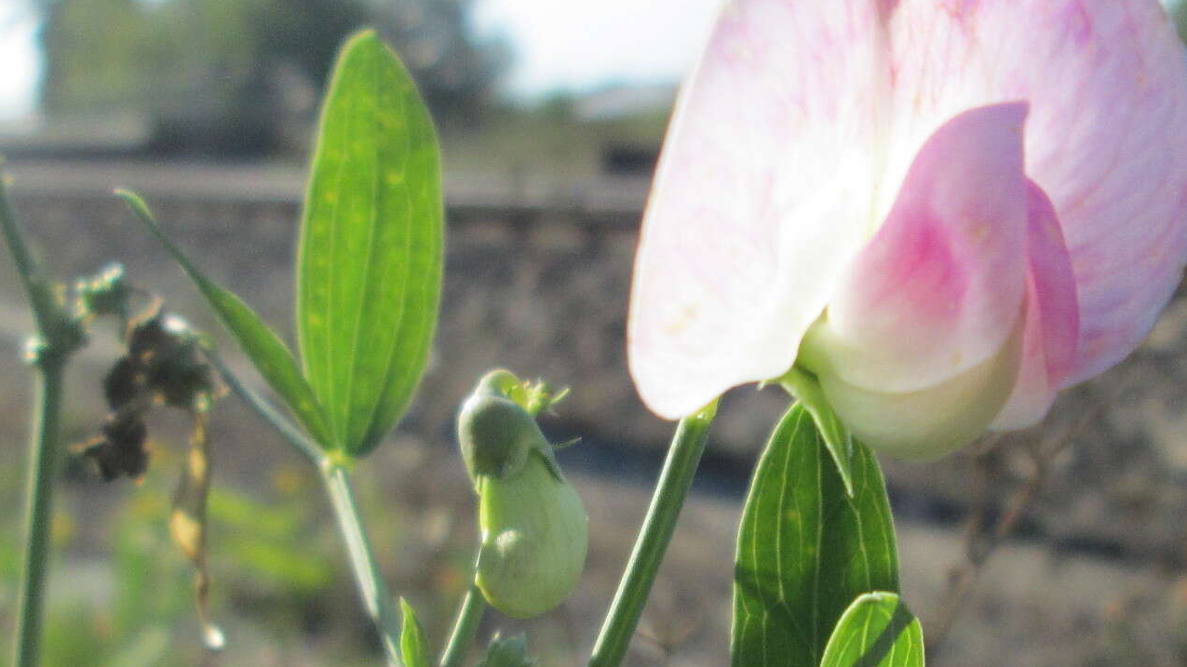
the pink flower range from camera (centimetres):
8.5
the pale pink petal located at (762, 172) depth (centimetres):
8.8
